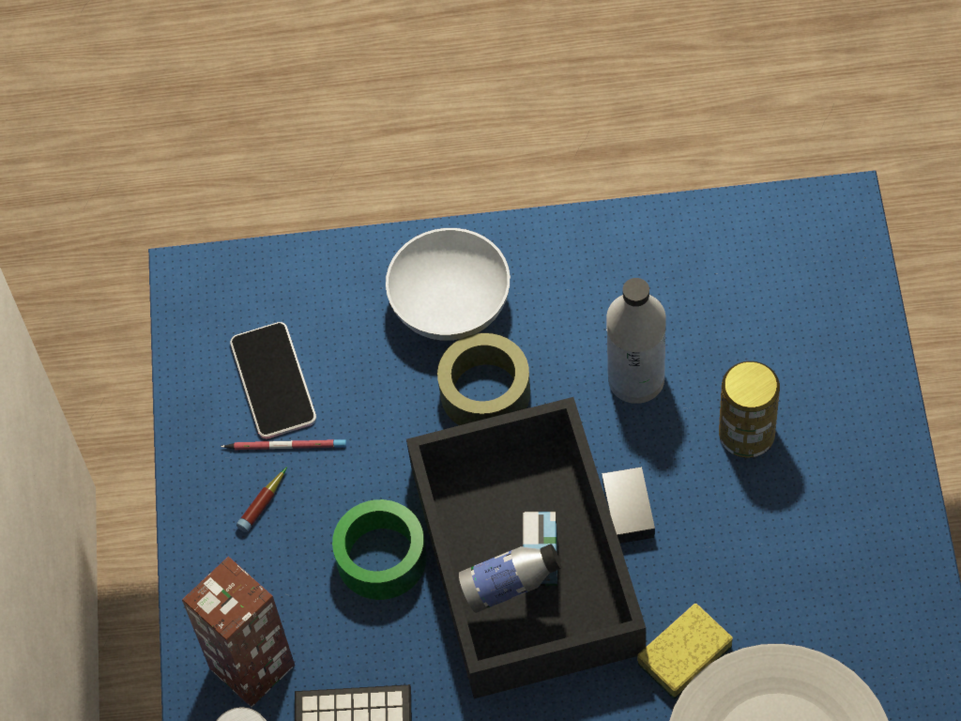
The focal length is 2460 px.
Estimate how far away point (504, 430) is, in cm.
285.2
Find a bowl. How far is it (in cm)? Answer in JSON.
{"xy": [448, 283], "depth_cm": 301.7}
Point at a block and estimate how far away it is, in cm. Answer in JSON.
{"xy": [629, 504], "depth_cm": 283.3}
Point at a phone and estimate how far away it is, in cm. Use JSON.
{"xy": [273, 380], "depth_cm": 296.0}
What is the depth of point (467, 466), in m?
2.895
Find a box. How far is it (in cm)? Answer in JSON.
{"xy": [239, 631], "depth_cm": 260.8}
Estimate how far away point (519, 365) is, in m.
2.905
